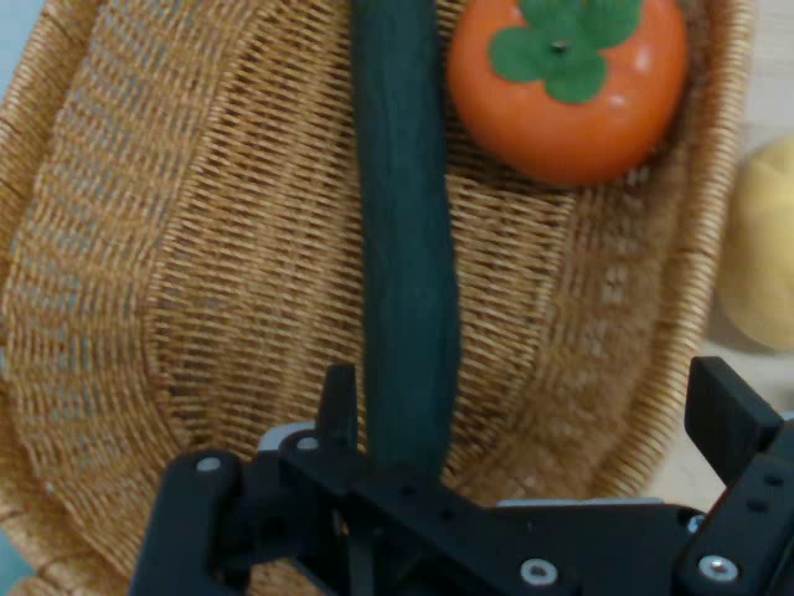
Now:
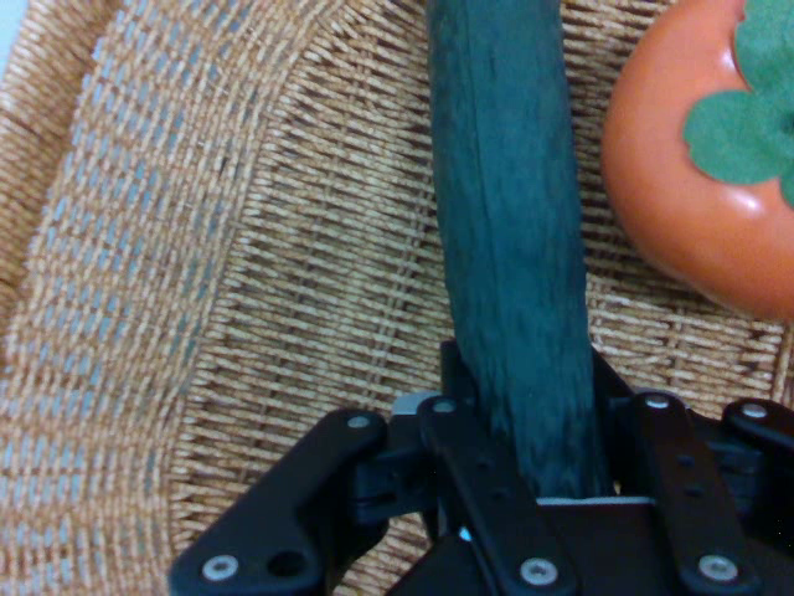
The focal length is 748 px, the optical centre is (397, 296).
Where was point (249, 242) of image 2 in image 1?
[210, 140]
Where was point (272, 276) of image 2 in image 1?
[226, 164]
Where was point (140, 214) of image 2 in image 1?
[131, 112]
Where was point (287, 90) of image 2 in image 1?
[242, 35]
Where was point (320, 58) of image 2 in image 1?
[268, 15]
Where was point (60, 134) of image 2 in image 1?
[81, 43]
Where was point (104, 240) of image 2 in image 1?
[105, 124]
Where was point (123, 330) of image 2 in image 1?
[113, 194]
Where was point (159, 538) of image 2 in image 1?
[134, 345]
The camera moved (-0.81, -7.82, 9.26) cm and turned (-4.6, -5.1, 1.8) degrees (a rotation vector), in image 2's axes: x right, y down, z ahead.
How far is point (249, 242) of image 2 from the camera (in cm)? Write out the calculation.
In image 1: (210, 140)
Lens distortion: small
Without the rotation = (210, 140) rotated by (4.6, 5.1, -1.8) degrees = (271, 85)
Parallax in y = 85 - 242 = -157 px
Pixels from centre = 85 - 296 = -211 px
Depth = (focal length * move down - pixels from centre * move ahead) / parallax = (748 * (-7.82) - (-211) * 9.26) / (-157) = (-5849.36 - (-1953.86)) / (-157) = -3895.5 / (-157) = 24.8 cm
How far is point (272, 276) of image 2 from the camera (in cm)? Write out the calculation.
In image 1: (226, 164)
Lens distortion: small
Without the rotation = (226, 164) rotated by (4.6, 5.1, -1.8) degrees = (288, 108)
Parallax in y = 108 - 276 = -168 px
Pixels from centre = 108 - 296 = -188 px
Depth = (focal length * move down - pixels from centre * move ahead) / parallax = (748 * (-7.82) - (-188) * 9.26) / (-168) = (-5849.36 - (-1740.88)) / (-168) = -4108.48 / (-168) = 24.5 cm
